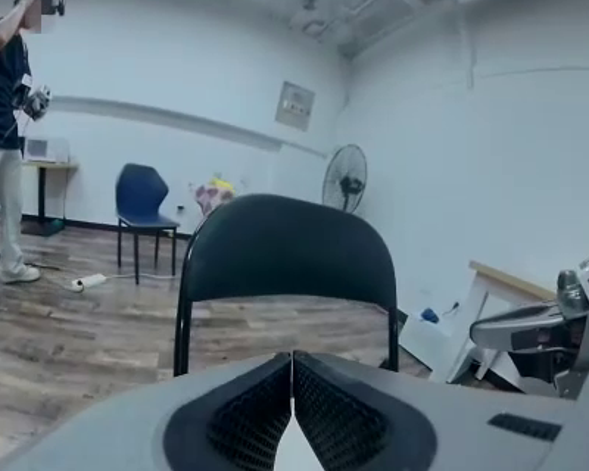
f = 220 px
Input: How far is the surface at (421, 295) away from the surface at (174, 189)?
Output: 2.72 meters
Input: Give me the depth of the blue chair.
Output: 1.56 meters
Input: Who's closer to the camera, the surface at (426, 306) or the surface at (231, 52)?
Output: the surface at (426, 306)
